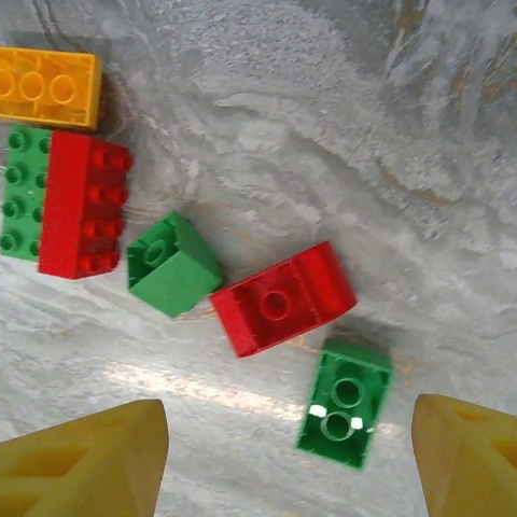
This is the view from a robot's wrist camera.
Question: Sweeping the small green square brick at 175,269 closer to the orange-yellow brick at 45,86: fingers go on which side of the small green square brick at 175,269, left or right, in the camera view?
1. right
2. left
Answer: 1

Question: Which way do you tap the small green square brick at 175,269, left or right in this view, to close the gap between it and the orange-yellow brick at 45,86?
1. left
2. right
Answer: 1

